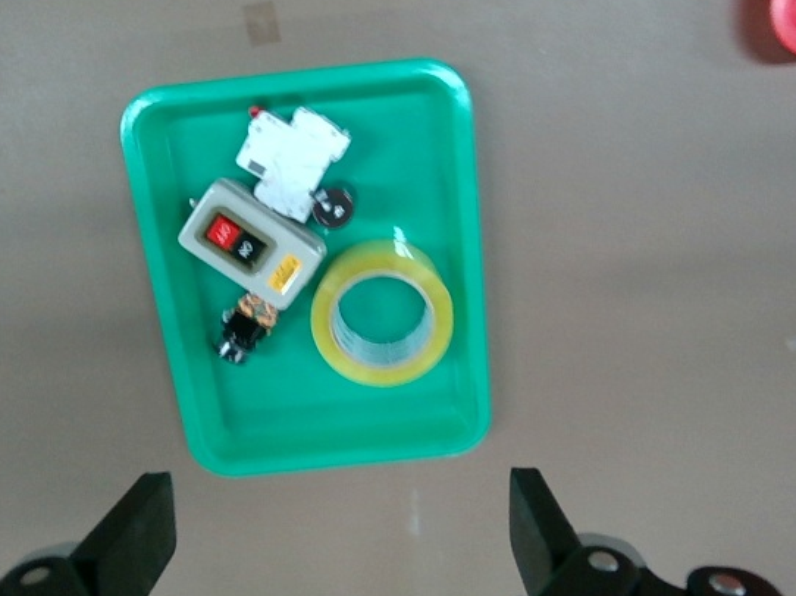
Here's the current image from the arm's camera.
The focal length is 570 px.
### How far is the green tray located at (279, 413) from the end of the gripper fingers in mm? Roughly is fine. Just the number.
370

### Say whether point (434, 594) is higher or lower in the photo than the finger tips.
lower

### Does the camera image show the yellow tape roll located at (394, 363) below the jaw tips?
no

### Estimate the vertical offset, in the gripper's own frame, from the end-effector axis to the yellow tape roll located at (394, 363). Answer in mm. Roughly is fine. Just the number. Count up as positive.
-42

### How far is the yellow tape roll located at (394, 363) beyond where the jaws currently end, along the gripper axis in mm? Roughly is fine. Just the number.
294

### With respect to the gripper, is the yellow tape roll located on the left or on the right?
right

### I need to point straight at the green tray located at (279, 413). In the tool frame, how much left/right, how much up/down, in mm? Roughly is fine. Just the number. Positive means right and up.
[-82, -103]

